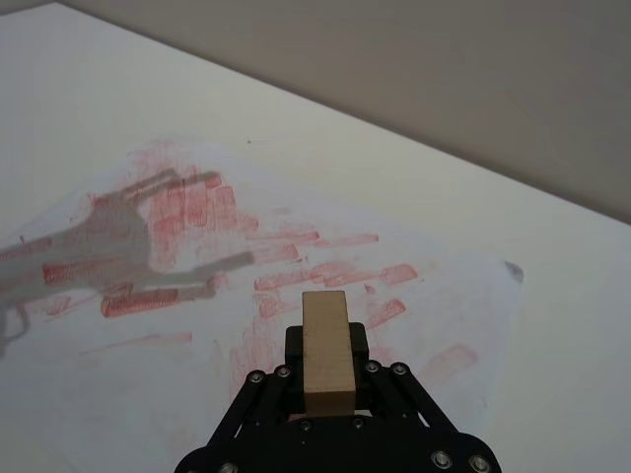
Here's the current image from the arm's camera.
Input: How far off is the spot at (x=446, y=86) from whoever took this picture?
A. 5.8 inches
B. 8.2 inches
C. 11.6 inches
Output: C
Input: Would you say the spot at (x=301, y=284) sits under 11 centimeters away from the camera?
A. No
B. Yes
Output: A
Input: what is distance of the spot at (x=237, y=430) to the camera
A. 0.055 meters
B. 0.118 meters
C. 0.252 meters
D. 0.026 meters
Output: B
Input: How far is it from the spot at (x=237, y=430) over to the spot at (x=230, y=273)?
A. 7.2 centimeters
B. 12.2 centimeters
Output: B
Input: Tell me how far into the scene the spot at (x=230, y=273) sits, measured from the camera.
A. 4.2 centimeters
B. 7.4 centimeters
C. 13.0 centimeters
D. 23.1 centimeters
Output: D
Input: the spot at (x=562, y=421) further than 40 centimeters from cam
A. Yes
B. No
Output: B
